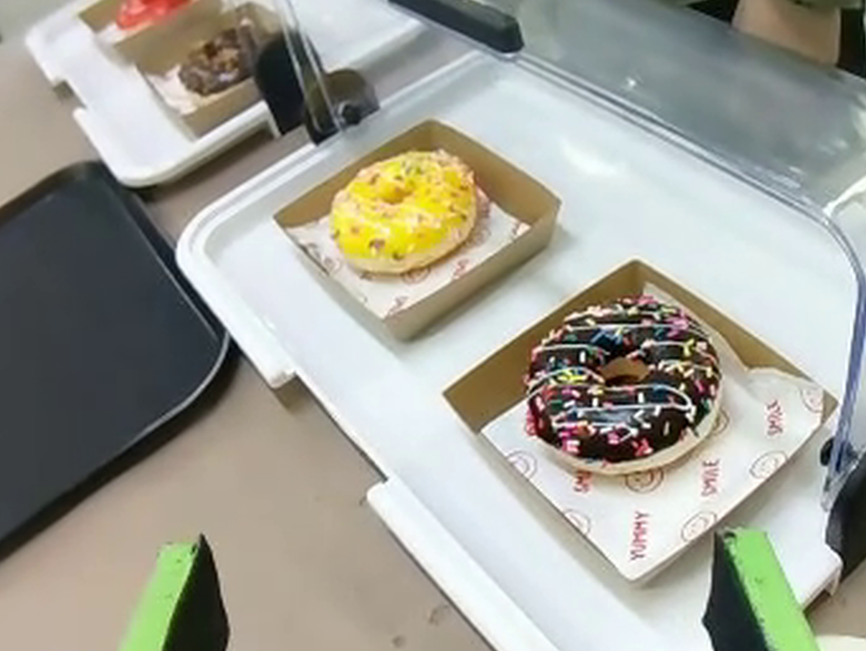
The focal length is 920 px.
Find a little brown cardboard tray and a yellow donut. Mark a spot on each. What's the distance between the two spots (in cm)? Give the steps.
Little brown cardboard tray: at (512, 234), depth ~ 54.2 cm
Yellow donut: at (406, 211), depth ~ 51.6 cm
Difference across the image ~ 6.1 cm
Depth difference = 54.2 - 51.6 = 2.6 cm
Distance = sqrt(difference across the image**2 + depth difference**2) = sqrt(6.1**2 + 2.6**2) = 6.6 cm
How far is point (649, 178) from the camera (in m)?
0.56
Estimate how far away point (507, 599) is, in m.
0.37
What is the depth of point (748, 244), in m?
0.50
